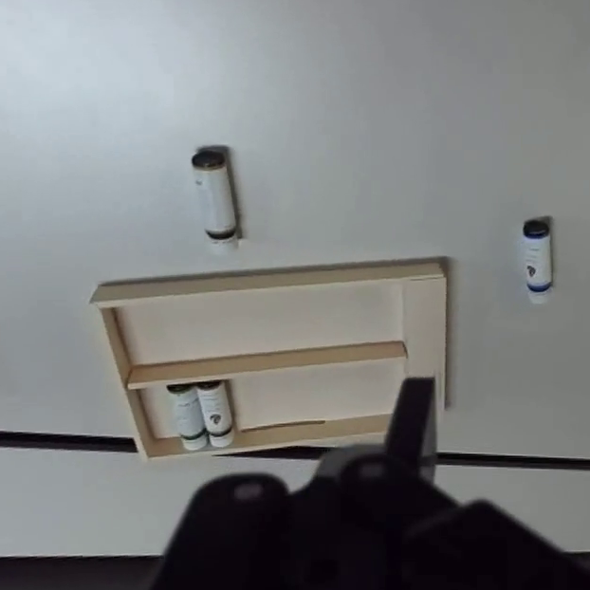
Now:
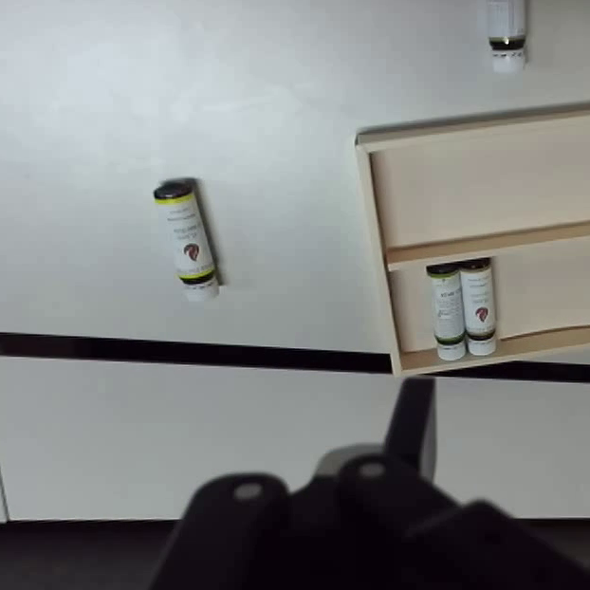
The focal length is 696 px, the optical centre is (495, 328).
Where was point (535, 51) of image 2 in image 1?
[251, 233]
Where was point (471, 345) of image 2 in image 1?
[211, 439]
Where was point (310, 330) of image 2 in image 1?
[69, 422]
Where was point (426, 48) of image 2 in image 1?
[154, 229]
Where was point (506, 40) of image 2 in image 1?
[218, 231]
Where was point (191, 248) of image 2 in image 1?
out of view
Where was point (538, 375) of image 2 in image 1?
[279, 454]
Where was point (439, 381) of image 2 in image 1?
[190, 459]
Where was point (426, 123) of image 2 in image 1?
[160, 280]
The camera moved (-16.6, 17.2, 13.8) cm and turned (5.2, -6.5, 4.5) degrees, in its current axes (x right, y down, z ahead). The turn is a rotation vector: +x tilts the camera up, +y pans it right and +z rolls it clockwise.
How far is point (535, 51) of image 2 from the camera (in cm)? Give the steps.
Same point in image 1: (251, 233)
Lens distortion: small
Without the rotation = (251, 233) rotated by (-5.2, 6.5, -4.5) degrees = (334, 314)
Disparity in y = 314 − 51 = 263 px
Pixels from centre = 314 − 328 = -14 px
Depth = (focal length × move down − pixels from centre × move ahead) ÷ disparity = (696 × 17.2 − (-14) × 13.8) ÷ 263 = (11971.2 − (-193.2)) ÷ 263 = 12164.4 ÷ 263 = 46.3 cm
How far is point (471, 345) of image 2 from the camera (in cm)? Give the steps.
Same point in image 1: (211, 439)
Lens distortion: small
Without the rotation = (211, 439) rotated by (-5.2, 6.5, -4.5) degrees = (306, 518)
Disparity in y = 518 − 345 = 173 px
Pixels from centre = 518 − 328 = 190 px
Depth = (focal length × move down − pixels from centre × move ahead) ÷ disparity = (696 × 17.2 − 190 × 13.8) ÷ 173 = (11971.2 − 2622) ÷ 173 = 9349.2 ÷ 173 = 54.0 cm
